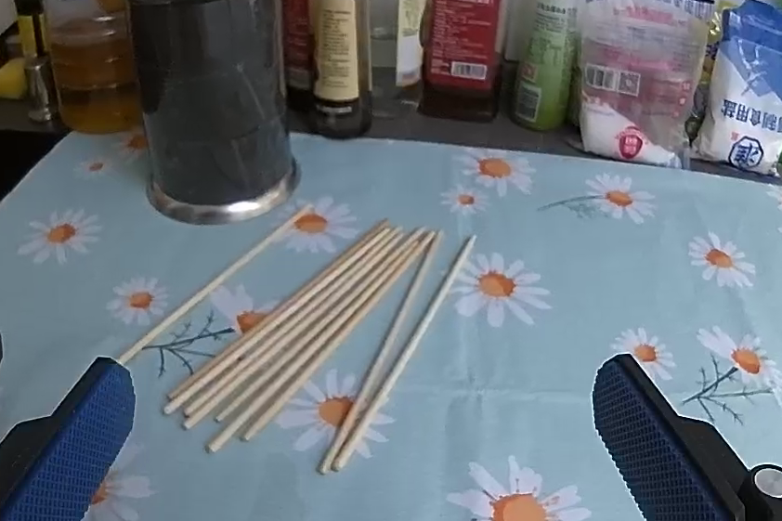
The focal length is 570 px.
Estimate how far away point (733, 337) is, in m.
0.304
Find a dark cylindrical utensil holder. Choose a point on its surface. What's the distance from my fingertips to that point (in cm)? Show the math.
Where the fingertips would meet: pixel (360, 360), depth ≈ 12.9 cm
Dark cylindrical utensil holder: pixel (205, 22), depth ≈ 31.7 cm
Ahead = object depth - fingertip depth = 31.7 - 12.9 = 18.8 cm
Right of the fingertips ≈ -8.9 cm
Down from the fingertips ≈ -14.2 cm
Total distance = √(ahead² + right² + down²) = √(18.8² + (-8.9)² + (-14.2)²) = 25.2 cm
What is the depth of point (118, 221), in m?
0.394
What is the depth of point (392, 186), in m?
0.435
